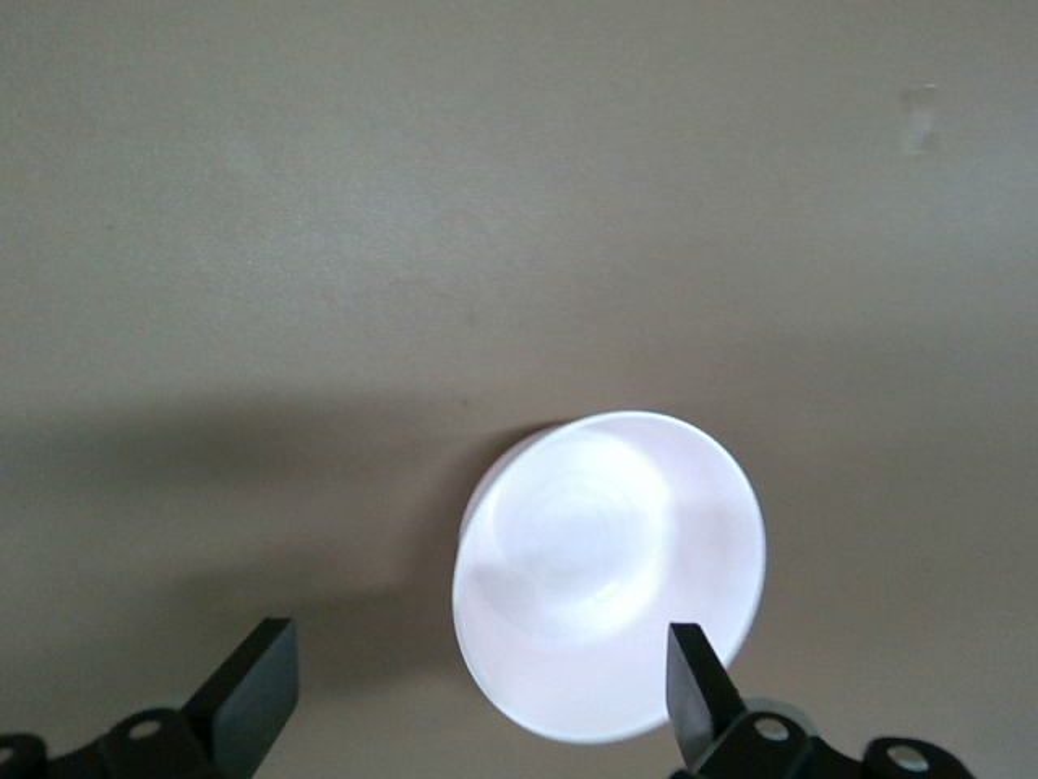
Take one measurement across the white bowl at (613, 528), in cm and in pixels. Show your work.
Actual size ≈ 12.3 cm
Edge pixels: (609, 414), (609, 740)
Size in pixels = 740 - 414 = 326 px
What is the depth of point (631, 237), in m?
0.256
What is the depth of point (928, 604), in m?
0.331
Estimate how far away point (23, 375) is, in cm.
19.7
